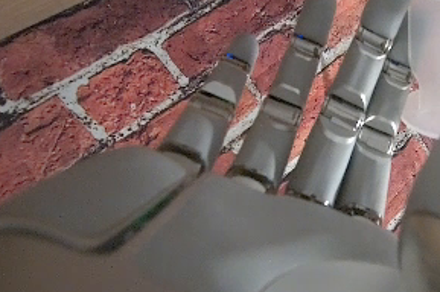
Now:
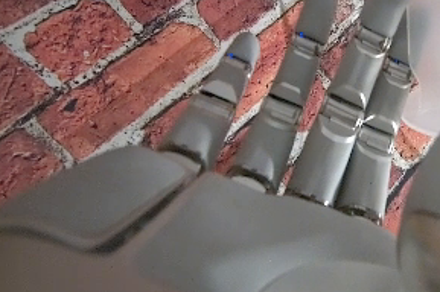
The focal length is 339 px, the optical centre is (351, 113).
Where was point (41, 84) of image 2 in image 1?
[88, 136]
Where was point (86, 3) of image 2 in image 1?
[137, 57]
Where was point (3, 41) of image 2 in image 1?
[58, 94]
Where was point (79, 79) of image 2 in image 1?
[124, 132]
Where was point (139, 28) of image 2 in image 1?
[185, 81]
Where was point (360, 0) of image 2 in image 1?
hidden
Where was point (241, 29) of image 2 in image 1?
hidden
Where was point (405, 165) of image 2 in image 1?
out of view
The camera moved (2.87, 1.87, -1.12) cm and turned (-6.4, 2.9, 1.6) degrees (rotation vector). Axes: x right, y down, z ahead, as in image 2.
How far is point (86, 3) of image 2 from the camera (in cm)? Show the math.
Same point in image 1: (137, 57)
Lens distortion: small, but non-square pixels can throw off triangulation
Depth ≈ 36.3 cm
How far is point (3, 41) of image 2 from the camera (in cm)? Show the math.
Same point in image 1: (58, 94)
Lens distortion: small, but non-square pixels can throw off triangulation
Depth ≈ 32.8 cm
